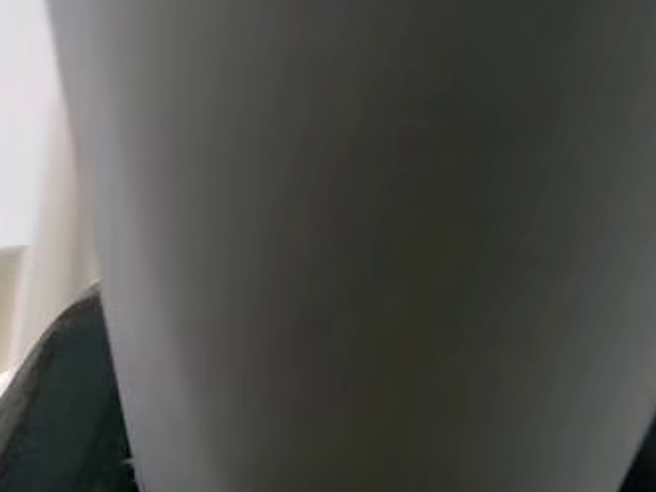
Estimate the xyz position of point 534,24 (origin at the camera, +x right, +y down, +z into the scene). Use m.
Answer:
(0.012, -0.013, 0.047)

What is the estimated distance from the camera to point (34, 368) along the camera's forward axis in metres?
0.066

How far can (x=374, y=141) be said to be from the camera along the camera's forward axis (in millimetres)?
50

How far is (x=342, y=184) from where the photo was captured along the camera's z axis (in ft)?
0.168

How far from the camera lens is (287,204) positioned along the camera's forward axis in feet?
0.172

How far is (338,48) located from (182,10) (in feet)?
0.034

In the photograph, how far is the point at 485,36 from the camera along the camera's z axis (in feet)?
0.152

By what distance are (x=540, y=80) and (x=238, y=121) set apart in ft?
0.061

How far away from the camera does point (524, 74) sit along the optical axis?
0.157 feet

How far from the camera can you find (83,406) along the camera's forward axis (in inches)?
2.43

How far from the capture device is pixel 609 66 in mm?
49

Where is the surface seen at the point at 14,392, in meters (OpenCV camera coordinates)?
(-0.026, 0.012, 0.064)

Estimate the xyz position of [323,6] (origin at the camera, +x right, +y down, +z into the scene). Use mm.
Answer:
(0, -14, 46)

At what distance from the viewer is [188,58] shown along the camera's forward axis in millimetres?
50
